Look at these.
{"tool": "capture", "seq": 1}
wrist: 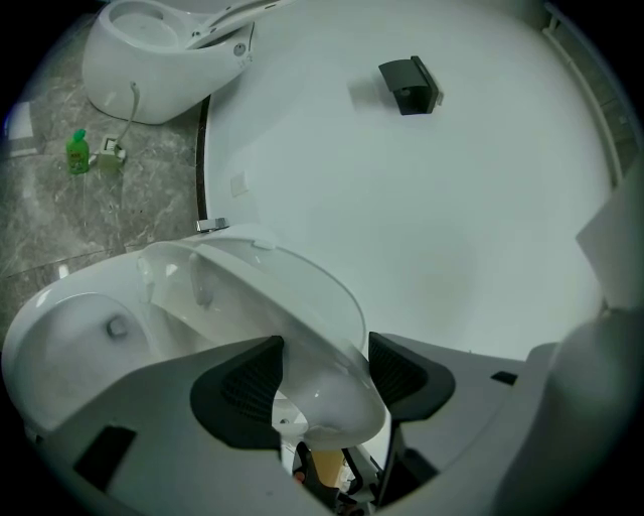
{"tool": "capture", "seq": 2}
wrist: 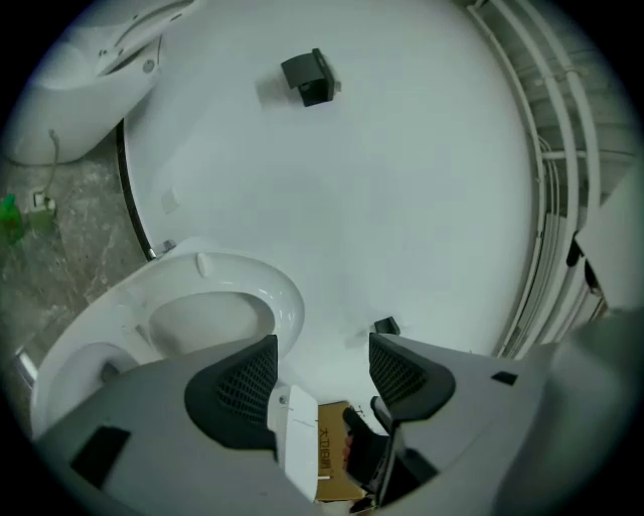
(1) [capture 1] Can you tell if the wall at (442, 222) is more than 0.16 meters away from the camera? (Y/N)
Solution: Y.
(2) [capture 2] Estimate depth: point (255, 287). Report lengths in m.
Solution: 0.296 meters.
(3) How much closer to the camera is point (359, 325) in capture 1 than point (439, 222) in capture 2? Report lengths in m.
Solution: 0.350 meters.
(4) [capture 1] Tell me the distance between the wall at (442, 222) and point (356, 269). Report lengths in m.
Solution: 0.306 meters.
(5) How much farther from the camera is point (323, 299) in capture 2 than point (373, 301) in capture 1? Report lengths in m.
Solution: 0.171 meters.
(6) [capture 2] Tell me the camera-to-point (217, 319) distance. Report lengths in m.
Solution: 0.290 meters.
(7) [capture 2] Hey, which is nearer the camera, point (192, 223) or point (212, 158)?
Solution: Point (212, 158).
